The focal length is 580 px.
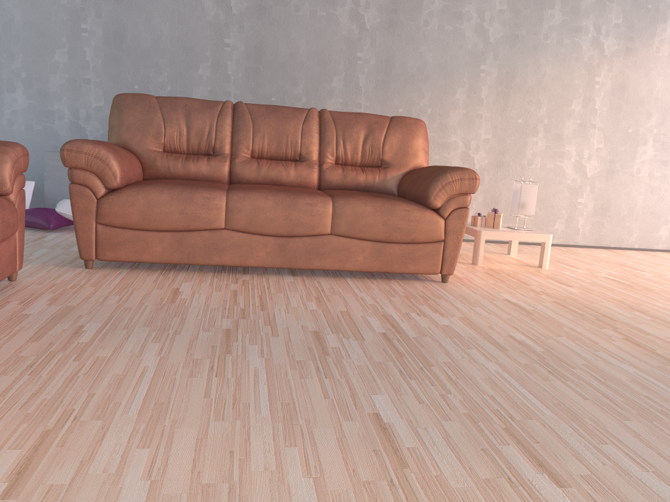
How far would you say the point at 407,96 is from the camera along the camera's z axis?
479 cm

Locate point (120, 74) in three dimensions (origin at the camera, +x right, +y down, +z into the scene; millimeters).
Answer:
(-1640, -1350, 4427)

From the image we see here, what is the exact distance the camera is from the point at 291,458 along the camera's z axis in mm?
1300

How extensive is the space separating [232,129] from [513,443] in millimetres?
2772

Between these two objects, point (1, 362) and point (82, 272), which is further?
point (82, 272)

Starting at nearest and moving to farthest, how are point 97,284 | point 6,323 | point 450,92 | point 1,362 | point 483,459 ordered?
1. point 483,459
2. point 1,362
3. point 6,323
4. point 97,284
5. point 450,92

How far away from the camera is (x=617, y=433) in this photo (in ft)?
5.08

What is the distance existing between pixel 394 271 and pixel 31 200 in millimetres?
2824

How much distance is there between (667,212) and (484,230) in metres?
2.49

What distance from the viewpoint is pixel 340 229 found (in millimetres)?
3111

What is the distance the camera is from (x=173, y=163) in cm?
350

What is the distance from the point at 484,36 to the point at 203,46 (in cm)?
228

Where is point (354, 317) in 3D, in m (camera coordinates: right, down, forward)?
(0.08, 0.28, 2.46)

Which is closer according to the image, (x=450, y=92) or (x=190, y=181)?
(x=190, y=181)

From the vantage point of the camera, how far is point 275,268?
3.33 meters

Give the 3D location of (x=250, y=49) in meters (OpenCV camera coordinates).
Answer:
(-0.66, -1.58, 4.54)

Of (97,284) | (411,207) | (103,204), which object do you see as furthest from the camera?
(411,207)

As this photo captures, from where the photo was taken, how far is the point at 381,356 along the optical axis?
6.58 ft

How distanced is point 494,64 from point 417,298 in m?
2.82

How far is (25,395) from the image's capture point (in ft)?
4.96

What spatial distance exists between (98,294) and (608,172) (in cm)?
446

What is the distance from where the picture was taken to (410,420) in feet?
5.02

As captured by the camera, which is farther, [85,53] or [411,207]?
[85,53]
